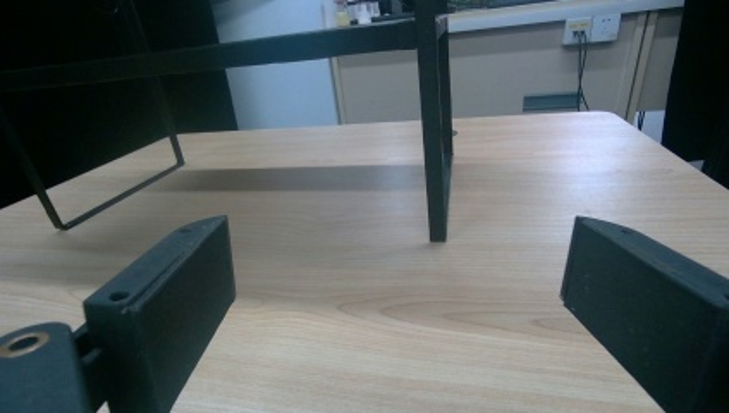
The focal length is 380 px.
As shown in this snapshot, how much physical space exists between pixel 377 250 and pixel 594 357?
0.475 feet

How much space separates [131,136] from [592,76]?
1.848 meters

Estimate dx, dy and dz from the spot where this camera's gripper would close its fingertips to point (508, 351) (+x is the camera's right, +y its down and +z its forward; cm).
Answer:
(5.9, 6.2, 6.3)

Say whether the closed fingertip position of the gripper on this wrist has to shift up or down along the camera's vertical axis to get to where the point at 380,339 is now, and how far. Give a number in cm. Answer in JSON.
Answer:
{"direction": "down", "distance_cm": 6.2}

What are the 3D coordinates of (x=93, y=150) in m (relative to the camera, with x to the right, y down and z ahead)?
(-0.963, -0.198, 1.321)

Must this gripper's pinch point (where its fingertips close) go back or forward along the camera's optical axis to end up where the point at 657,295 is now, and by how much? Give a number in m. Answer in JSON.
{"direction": "back", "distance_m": 0.043}

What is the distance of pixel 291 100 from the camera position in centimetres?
176.1

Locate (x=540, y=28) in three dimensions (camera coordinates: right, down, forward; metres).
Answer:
(0.680, -0.684, 1.429)

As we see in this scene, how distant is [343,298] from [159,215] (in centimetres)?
25.6

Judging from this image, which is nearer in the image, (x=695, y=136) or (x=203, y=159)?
(x=203, y=159)

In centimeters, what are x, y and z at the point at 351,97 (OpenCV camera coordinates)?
(-5.8, -50.1, 172.2)

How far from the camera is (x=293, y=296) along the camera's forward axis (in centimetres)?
23.3

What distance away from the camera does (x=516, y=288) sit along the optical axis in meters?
0.215

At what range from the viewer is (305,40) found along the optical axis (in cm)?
22.9

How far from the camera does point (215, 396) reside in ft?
0.564

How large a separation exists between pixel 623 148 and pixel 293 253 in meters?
0.364

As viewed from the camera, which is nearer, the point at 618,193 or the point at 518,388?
the point at 518,388

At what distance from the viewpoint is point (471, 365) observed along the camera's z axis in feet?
0.559

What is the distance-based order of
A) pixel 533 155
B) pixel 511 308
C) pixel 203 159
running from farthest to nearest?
pixel 203 159
pixel 533 155
pixel 511 308

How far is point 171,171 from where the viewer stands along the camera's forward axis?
0.520 meters

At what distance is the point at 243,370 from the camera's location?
0.602ft

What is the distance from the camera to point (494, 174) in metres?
0.375

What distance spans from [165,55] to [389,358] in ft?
0.816

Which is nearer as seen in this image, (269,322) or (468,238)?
(269,322)

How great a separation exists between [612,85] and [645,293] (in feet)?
5.676

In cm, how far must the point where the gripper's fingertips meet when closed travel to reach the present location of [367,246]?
16.5

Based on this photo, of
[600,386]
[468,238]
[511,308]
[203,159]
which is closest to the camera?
[600,386]
